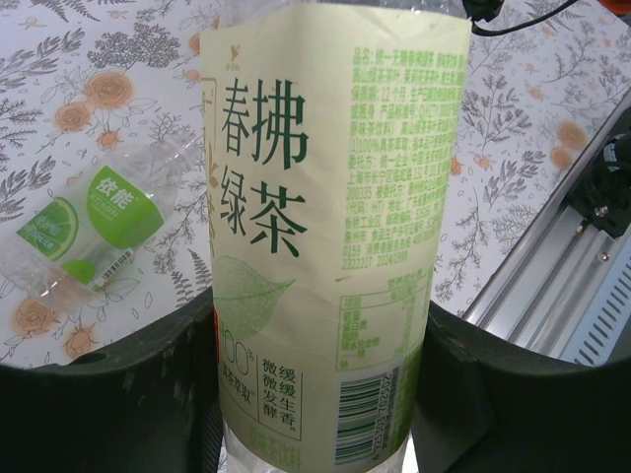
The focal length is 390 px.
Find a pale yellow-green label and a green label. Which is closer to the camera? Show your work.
Pale yellow-green label: pixel (330, 187), depth ≈ 6.6 cm
Green label: pixel (94, 222), depth ≈ 25.9 cm
Comparison: 6.6 < 25.9
Answer: pale yellow-green label
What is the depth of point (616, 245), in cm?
41.2
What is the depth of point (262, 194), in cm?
7.0
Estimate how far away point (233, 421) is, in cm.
9.7
